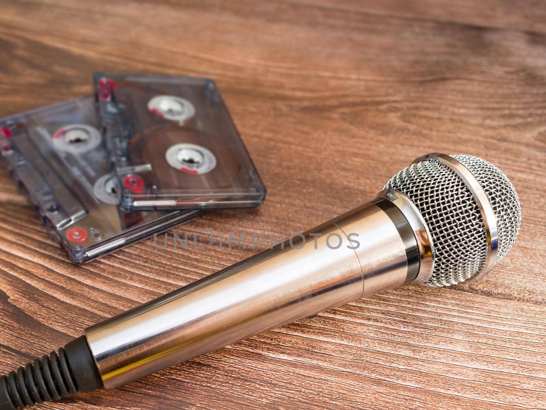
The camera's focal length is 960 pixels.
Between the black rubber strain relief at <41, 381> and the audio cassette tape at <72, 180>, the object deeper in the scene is the audio cassette tape.
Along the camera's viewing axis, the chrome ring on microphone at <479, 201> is 38.3 centimeters out.
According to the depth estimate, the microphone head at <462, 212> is 38.5 centimeters from the camera.
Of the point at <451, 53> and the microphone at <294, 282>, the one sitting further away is the point at <451, 53>.
